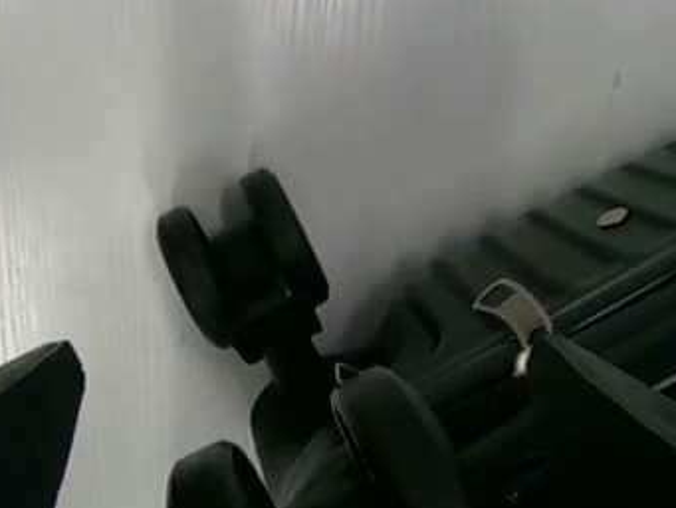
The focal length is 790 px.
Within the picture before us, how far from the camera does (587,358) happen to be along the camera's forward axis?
0.414ft

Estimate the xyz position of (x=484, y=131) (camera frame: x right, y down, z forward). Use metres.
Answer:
(0.057, -0.048, 0.311)

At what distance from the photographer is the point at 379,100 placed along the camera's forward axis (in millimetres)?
299

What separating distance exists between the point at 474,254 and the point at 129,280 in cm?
13.0

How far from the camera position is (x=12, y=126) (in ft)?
0.90

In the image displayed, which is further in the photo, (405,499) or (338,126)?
(338,126)

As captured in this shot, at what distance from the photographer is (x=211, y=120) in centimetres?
28.9

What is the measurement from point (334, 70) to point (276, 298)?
9.1 centimetres

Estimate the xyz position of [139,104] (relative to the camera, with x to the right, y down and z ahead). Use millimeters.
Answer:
(-71, -54, 282)

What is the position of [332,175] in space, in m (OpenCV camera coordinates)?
(-0.003, -0.030, 0.303)

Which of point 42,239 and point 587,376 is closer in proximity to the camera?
point 587,376

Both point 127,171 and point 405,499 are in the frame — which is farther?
point 127,171

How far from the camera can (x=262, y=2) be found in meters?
0.28

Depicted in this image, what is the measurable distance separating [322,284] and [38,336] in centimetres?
11.5

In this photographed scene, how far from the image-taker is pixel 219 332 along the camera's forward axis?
0.26 m

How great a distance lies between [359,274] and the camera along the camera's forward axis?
1.038 feet

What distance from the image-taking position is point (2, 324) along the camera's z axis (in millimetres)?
292

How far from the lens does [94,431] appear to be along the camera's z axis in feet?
1.02

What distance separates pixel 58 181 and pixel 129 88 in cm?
4.2

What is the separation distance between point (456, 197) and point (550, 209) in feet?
0.12

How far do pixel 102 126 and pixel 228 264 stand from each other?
7.2cm
